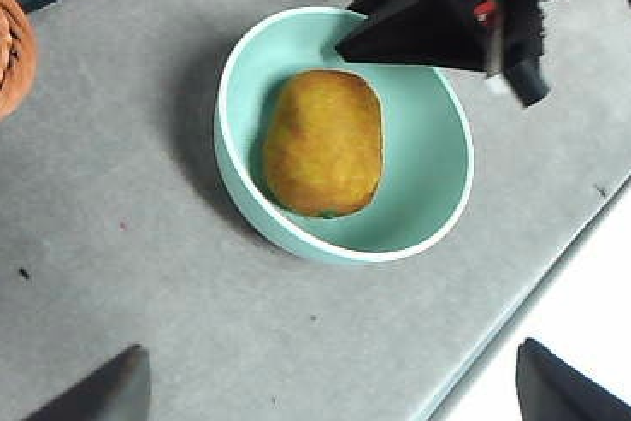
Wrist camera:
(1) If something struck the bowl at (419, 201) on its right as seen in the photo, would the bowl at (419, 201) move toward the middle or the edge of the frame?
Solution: the middle
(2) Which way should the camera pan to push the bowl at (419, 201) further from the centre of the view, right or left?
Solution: left
